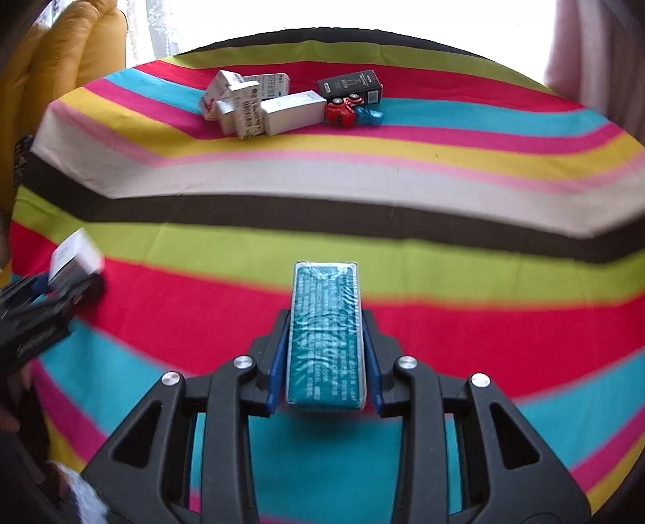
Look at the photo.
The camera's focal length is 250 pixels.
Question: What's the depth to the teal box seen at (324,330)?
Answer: Approximately 10 centimeters.

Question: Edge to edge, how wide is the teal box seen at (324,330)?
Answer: Roughly 3 centimeters.

